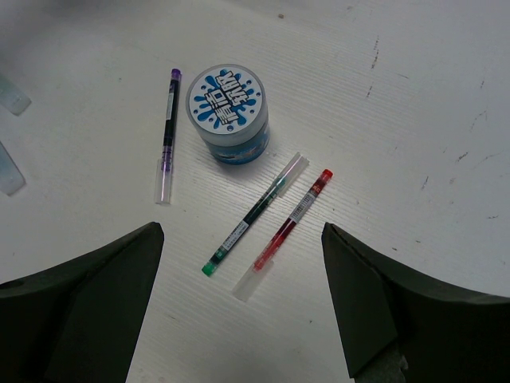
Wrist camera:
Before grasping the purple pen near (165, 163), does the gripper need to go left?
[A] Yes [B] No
[A] Yes
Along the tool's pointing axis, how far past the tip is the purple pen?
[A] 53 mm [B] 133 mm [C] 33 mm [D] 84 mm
[B] 133 mm
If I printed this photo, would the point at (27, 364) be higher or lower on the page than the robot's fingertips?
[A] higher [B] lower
[B] lower
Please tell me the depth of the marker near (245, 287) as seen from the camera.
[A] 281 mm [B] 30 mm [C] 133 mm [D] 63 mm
[A] 281 mm
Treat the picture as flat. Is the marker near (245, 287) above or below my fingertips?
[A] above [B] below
[B] below
